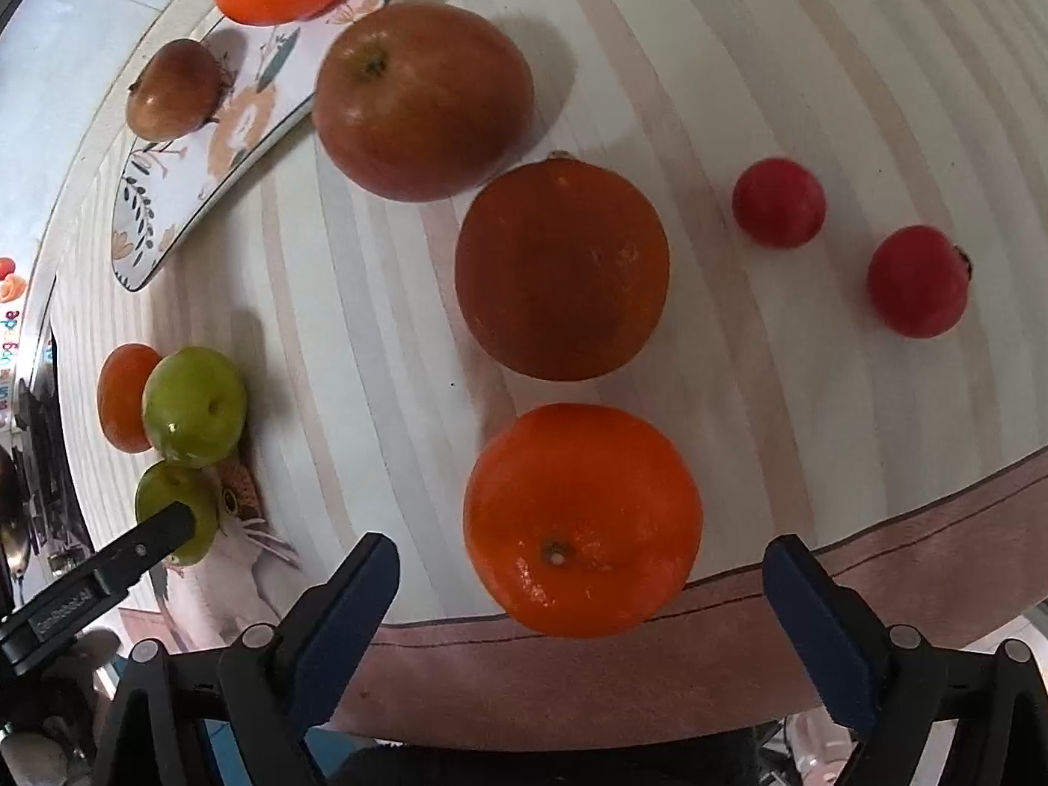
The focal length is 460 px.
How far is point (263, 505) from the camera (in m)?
0.183
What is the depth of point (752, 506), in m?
0.133
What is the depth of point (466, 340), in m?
0.147
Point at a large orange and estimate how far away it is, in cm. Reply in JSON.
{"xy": [580, 513], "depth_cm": 10.0}
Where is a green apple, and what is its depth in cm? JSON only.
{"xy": [194, 398], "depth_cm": 14.0}
